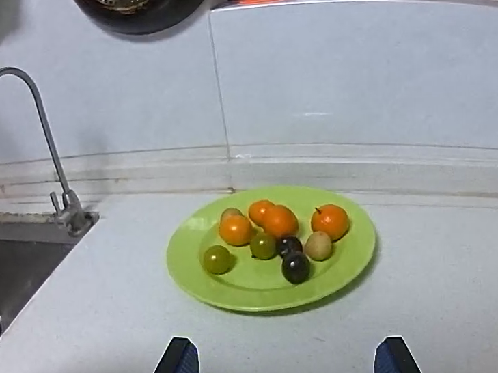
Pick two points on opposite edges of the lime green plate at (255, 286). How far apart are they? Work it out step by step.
Real span ≈ 21.6 cm
Edge pixels: (167, 258), (376, 239)
Span in the image = sqrt((376 - 167)^2 + (258 - 239)^2) = 210 px
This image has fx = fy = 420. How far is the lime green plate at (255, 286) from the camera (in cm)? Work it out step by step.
Distance from the camera = focal length * real span / span in the image = 420 * 21.6 / 210 = 43.2 cm
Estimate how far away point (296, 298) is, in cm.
36.3
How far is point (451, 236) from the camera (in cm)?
44.7
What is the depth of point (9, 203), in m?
0.642
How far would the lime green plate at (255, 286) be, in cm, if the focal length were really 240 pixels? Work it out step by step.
Distance from the camera = focal length * real span / span in the image = 240 * 21.6 / 210 = 24.7 cm
